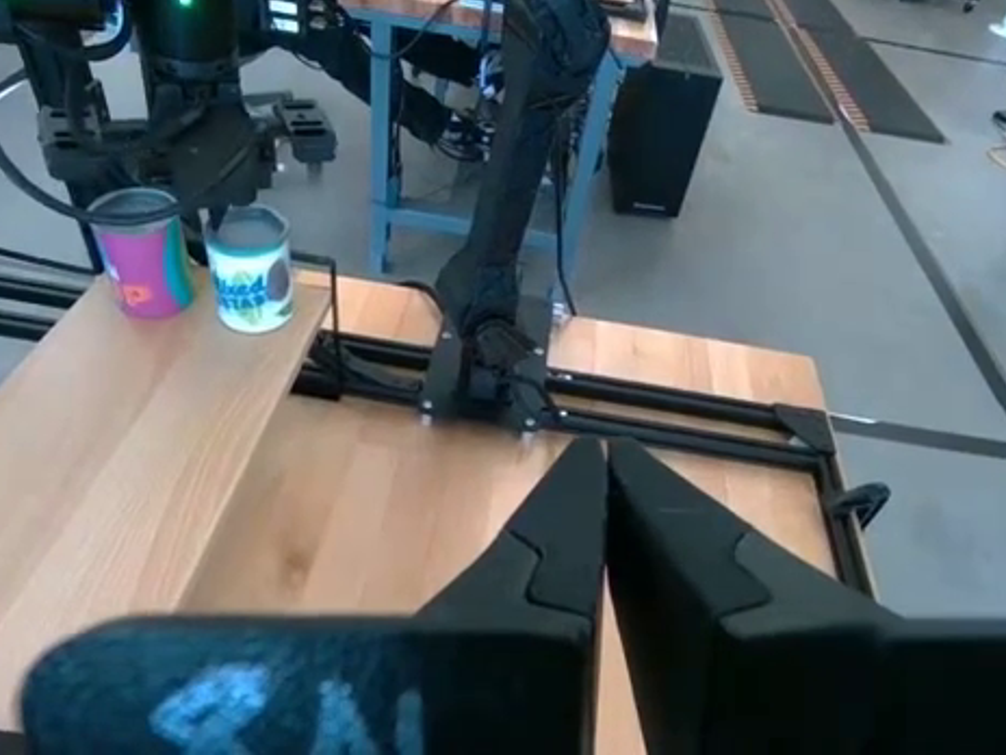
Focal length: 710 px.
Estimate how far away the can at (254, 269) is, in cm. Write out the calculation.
Actual size ≈ 5.9 cm
Edge pixels: (210, 272), (288, 267)
Apparent size = √((288 - 210)² + (272 - 267)²) = 78 px
Depth = focal length × actual size / apparent size = 710 × 5.9 / 78 = 53.7 cm
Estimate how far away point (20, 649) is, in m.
0.385
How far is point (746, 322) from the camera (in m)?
2.346
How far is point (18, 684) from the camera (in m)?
0.372
